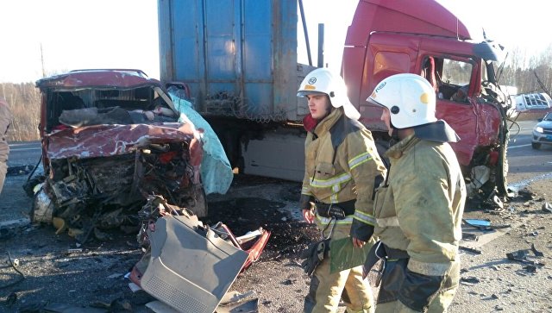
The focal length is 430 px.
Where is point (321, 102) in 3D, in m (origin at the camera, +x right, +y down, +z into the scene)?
(0.28, -0.34, 2.69)

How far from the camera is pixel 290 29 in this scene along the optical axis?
671 centimetres

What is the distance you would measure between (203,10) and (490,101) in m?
4.85

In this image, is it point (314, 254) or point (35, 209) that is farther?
point (35, 209)

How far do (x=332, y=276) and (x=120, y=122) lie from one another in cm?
342

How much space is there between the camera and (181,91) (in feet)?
23.2

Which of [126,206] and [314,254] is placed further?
[126,206]

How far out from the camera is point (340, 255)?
2.53 m

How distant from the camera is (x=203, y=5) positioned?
7.31m

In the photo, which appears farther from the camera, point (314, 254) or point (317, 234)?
point (317, 234)

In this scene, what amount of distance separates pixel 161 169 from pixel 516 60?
1985 inches

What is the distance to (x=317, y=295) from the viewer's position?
101 inches

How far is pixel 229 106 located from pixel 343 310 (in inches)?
181

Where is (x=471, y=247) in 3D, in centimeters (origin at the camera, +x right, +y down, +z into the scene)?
(226, 106, 494)

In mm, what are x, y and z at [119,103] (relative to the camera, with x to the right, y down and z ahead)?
(-2142, -732, 5844)

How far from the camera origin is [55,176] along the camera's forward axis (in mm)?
4613

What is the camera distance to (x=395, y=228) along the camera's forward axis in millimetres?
2053

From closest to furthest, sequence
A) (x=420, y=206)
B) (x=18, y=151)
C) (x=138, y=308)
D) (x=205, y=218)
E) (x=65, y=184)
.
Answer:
(x=420, y=206)
(x=138, y=308)
(x=65, y=184)
(x=205, y=218)
(x=18, y=151)

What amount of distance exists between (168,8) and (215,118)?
2.11 metres

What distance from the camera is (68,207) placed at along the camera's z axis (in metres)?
4.65

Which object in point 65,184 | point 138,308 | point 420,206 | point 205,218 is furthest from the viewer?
point 205,218

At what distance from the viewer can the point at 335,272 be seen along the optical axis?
2527 mm

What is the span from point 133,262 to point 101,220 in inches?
31.0
